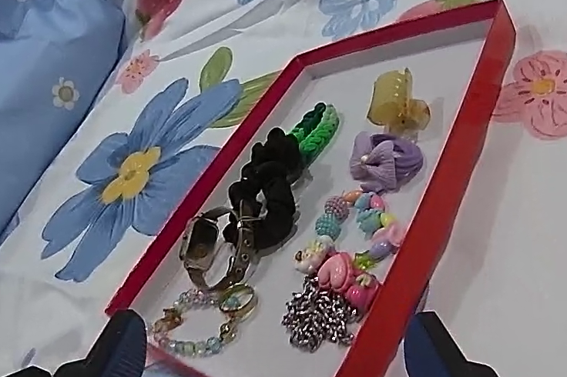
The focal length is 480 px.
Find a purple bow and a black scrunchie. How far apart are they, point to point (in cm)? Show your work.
Purple bow: pixel (383, 160), depth ≈ 25.8 cm
Black scrunchie: pixel (267, 177), depth ≈ 30.6 cm
Difference across the image ≈ 6.5 cm
Depth difference = 30.6 - 25.8 = 4.8 cm
Straight-line distance = √(difference across the image² + depth difference²) = √(6.5² + 4.8²) = 8.1 cm
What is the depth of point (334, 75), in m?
0.403
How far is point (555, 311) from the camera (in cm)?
15.6
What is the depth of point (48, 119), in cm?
66.3
